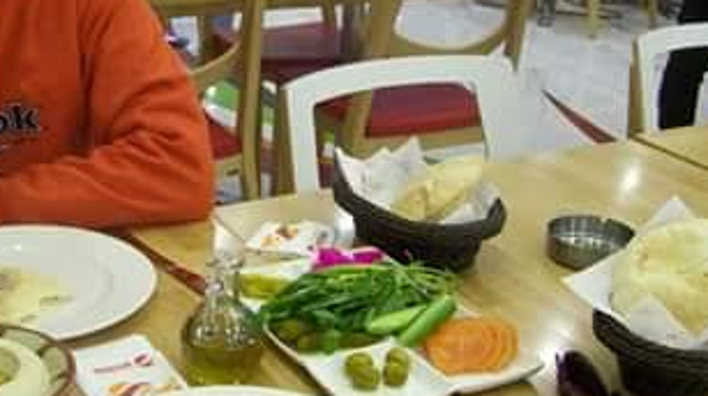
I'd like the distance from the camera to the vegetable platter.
5.1 ft
